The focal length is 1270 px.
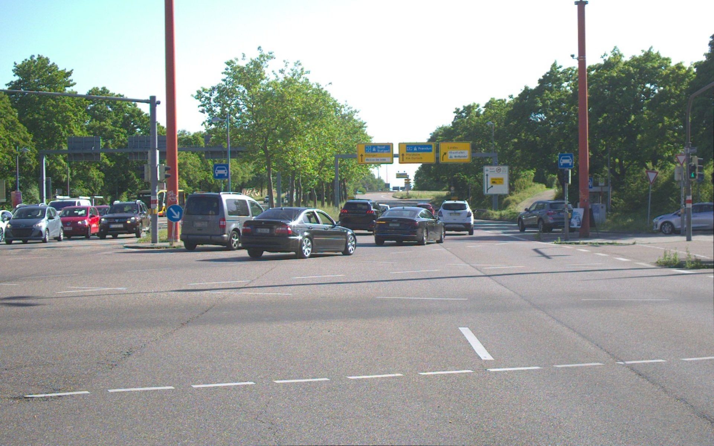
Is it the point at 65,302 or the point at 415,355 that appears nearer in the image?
the point at 415,355

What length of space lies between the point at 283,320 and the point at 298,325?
1.93 feet

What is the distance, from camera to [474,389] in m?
10.8

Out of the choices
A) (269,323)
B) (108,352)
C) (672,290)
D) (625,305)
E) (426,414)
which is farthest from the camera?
(672,290)

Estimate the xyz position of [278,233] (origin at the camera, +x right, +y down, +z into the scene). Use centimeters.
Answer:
(-198, 38, 3323)

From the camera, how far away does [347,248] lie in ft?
118

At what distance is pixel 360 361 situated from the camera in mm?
12418

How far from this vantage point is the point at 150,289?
72.0 feet

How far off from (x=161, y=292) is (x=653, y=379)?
37.8ft

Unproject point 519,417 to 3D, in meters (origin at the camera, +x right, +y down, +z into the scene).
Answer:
(1.21, 1.46, 9.39)

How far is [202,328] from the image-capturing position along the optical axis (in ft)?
50.5

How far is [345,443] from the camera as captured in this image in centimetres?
833

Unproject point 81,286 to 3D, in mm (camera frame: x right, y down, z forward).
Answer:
(-4880, 1206, 22803)

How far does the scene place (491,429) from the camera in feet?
29.0

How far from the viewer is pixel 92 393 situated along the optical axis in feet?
34.4

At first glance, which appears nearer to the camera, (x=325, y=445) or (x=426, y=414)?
(x=325, y=445)

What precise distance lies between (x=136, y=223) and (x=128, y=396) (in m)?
44.7

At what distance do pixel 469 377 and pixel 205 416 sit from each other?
2.96m

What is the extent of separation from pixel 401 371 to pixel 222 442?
11.9 ft

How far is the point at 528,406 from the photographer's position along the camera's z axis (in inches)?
388

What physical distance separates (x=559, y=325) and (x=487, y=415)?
6.88 metres

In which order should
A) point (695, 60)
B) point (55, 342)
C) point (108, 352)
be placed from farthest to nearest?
point (695, 60), point (55, 342), point (108, 352)

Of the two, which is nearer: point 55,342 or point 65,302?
point 55,342
